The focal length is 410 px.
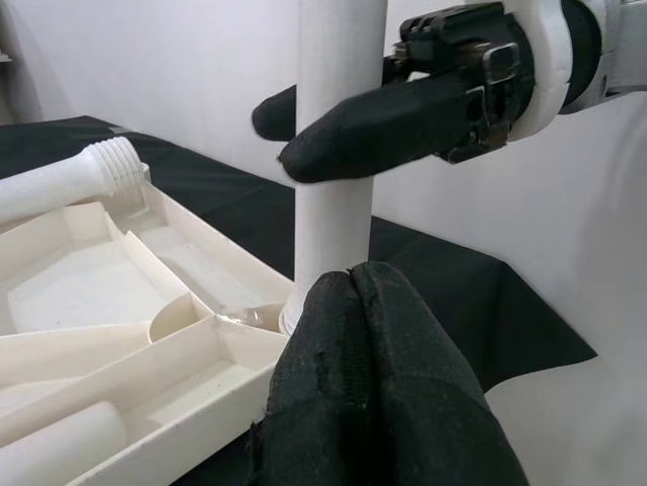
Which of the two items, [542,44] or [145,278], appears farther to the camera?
[145,278]

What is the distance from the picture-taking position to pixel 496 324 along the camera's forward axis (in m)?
0.356

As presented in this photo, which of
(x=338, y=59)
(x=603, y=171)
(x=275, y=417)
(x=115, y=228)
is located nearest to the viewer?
(x=275, y=417)

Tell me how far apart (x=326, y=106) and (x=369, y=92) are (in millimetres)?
21

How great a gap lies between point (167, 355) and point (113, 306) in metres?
0.099

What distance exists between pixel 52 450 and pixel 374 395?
0.191m

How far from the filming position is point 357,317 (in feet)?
0.235

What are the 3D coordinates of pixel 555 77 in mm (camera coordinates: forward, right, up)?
(144, 81, 59)

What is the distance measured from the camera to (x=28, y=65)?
2.854 feet

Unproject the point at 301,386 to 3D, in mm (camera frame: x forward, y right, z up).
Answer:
(62, -4, -21)

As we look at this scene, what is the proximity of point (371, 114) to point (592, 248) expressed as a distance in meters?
0.277

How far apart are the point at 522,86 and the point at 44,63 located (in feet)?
3.294

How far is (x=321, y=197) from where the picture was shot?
0.162m

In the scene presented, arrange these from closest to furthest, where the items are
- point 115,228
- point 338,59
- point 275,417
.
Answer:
point 275,417
point 338,59
point 115,228

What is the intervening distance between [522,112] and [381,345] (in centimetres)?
13.0

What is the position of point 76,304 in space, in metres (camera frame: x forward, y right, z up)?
(0.297, -0.180, -0.043)

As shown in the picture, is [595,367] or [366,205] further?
[595,367]

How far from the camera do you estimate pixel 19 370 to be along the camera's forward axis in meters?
0.234

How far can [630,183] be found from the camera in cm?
28.6

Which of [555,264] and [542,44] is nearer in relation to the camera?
[542,44]

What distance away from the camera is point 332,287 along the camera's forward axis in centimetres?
8.1

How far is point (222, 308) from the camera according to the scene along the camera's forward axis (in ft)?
0.913

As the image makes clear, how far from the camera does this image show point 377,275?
0.081 meters
